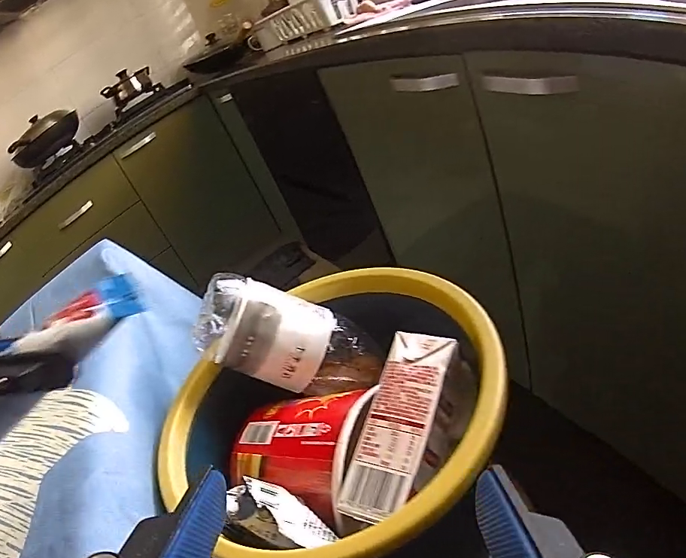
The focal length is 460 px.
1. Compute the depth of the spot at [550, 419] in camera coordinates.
85.5 cm
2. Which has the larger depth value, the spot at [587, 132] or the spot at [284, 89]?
The spot at [284, 89]
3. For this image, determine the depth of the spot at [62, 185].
140.0 cm
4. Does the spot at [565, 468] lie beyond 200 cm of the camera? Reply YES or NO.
NO
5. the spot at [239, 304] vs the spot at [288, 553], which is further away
The spot at [239, 304]
